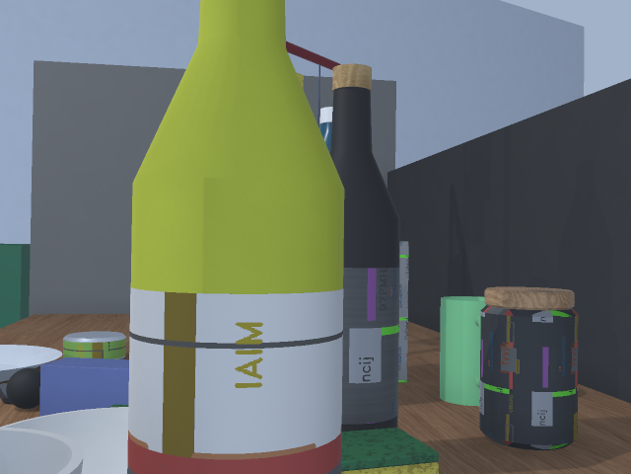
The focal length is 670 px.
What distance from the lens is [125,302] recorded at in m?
1.57

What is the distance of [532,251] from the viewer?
94.0 centimetres

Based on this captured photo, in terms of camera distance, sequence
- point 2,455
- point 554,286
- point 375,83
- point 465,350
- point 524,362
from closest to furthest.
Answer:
1. point 2,455
2. point 524,362
3. point 465,350
4. point 554,286
5. point 375,83

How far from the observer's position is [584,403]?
720 millimetres

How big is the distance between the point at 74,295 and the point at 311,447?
1.45 meters

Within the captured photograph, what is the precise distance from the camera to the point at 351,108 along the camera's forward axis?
498 millimetres

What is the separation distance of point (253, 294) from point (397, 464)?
240 millimetres

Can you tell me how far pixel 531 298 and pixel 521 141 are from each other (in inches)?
19.16

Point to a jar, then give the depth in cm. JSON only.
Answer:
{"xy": [528, 367], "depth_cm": 54.6}

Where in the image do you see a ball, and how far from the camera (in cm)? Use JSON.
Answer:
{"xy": [25, 388], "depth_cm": 64.7}

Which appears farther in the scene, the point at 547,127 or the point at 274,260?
the point at 547,127

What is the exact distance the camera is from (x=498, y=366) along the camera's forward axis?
1.840 ft

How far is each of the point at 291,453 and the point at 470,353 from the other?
0.52 m

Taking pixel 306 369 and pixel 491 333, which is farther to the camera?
pixel 491 333

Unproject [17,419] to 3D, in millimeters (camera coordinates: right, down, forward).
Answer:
(-278, 170, 624)

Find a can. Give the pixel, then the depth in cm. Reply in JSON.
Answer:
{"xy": [95, 345], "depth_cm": 91.0}

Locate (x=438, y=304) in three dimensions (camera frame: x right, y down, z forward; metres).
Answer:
(0.240, 0.132, 1.310)

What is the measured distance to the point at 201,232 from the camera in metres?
0.21

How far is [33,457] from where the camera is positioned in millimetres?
202

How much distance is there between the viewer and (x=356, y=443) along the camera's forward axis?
16.84 inches
